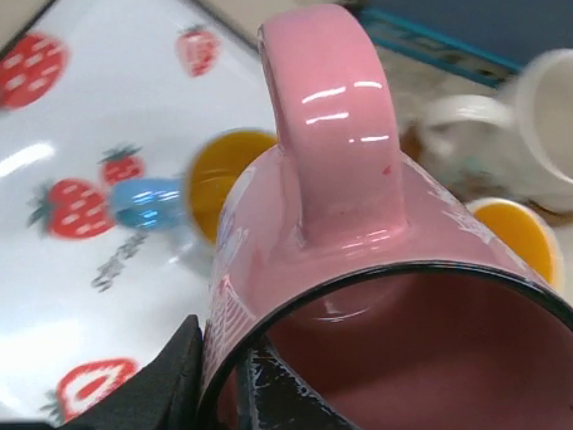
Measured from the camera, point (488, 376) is 14.2 cm away.
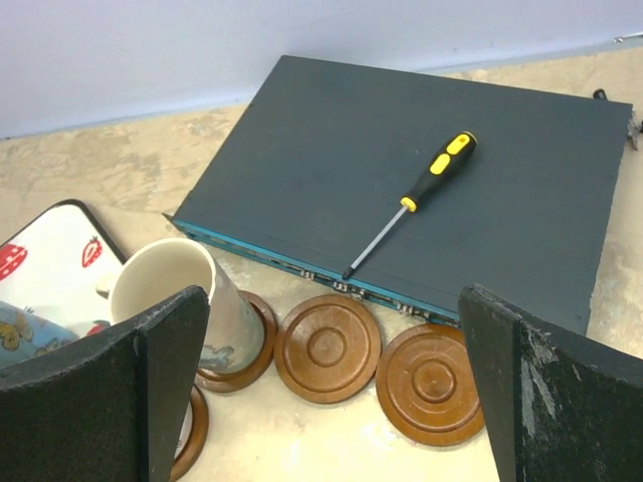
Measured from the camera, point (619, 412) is 6.4 cm away.
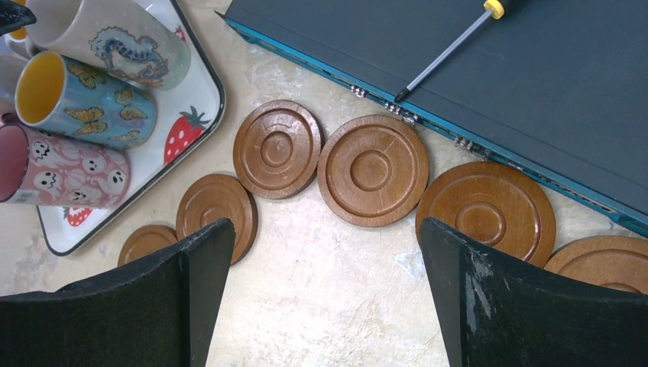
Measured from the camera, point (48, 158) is 35.2 cm away.
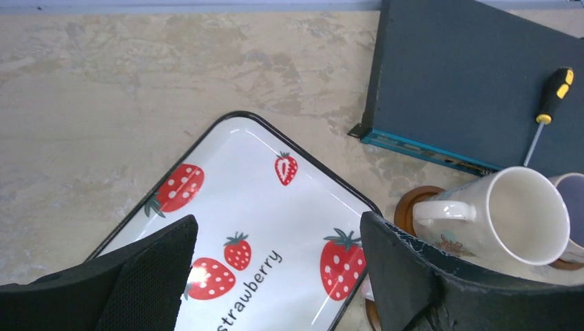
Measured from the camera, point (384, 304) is 10.9 cm away.
